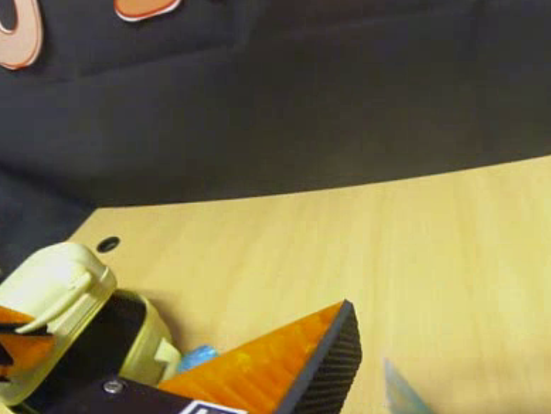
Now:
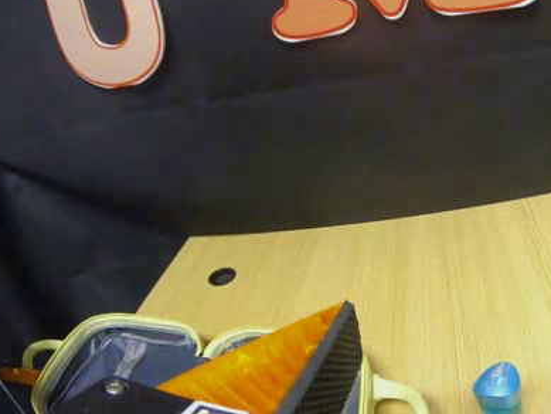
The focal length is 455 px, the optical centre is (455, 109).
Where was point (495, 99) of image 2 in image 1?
[325, 74]
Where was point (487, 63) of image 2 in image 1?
[311, 35]
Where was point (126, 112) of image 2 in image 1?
[27, 90]
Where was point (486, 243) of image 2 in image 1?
[326, 225]
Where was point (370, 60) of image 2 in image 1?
[201, 37]
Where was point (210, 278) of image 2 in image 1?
[99, 246]
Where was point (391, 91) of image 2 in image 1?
[224, 67]
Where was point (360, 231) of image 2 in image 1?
[223, 208]
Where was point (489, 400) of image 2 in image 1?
hidden
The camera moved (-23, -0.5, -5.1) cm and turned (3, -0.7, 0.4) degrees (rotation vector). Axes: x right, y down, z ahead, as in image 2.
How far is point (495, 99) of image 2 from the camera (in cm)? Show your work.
Match in image 1: (325, 74)
Lens distortion: small
Corrected for the turn = (325, 74) rotated by (-3, 0.7, -0.4) degrees = (331, 99)
Disparity in x = 331 - 495 = -164 px
Pixels from centre = 331 - 455 = -124 px
Depth = (focal length * move right - pixels from centre * move ahead) / disparity = (455 * (-23) - (-124) * (-5.1)) / (-164) = (-10465 - 632.4) / (-164) = -11097.4 / (-164) = 67.7 cm
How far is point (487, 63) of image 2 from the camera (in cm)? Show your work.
Match in image 1: (311, 35)
Lens distortion: too large to triangulate
Depth ~ 63.7 cm
